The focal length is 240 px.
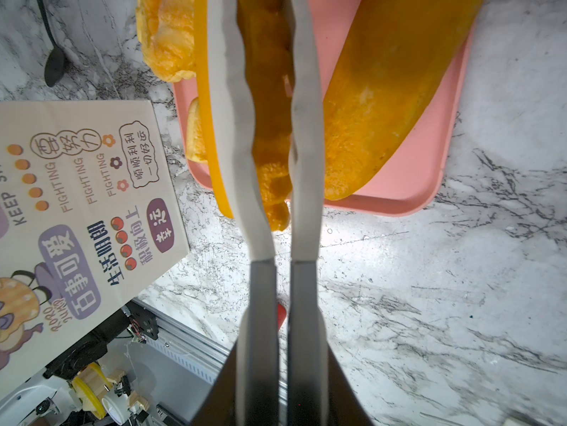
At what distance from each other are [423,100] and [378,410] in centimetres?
36.3

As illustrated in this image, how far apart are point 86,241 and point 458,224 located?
352mm

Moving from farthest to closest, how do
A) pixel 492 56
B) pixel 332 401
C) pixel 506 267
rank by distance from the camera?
1. pixel 506 267
2. pixel 492 56
3. pixel 332 401

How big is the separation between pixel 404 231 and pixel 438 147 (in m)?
0.077

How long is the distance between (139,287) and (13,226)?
145mm

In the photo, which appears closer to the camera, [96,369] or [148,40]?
[148,40]

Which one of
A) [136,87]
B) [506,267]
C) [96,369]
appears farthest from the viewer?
[96,369]

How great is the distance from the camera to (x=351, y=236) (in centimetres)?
24.9

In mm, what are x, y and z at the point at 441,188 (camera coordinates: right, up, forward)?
(131, 20, 198)

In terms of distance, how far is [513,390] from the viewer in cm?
23.6

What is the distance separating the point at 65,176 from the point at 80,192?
0.062ft

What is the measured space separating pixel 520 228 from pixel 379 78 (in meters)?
0.159

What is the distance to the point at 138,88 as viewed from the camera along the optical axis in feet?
0.988

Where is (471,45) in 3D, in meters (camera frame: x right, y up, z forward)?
(0.127, 0.106, 0.157)

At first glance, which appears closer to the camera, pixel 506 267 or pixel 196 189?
pixel 506 267

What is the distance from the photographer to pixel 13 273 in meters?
0.195

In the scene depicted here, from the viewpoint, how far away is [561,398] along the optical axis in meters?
0.220

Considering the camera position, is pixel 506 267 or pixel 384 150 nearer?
pixel 384 150

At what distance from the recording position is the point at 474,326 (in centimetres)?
22.9

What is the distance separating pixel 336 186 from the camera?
18.1 centimetres

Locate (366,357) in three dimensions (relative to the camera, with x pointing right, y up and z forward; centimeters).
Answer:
(10.3, -16.7, 30.1)

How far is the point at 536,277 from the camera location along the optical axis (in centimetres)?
19.3

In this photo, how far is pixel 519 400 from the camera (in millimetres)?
237
